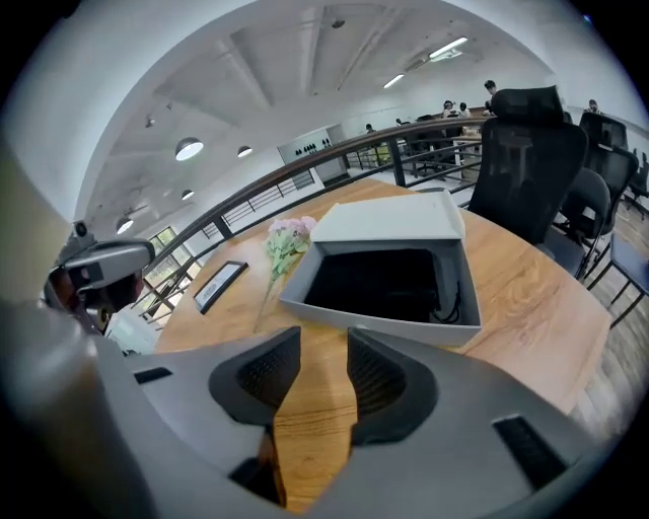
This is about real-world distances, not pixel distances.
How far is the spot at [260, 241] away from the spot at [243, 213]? around 6736 millimetres
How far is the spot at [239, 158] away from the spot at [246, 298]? around 6531 millimetres
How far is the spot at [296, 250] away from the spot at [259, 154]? around 6464 millimetres
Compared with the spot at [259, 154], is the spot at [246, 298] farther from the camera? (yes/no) no
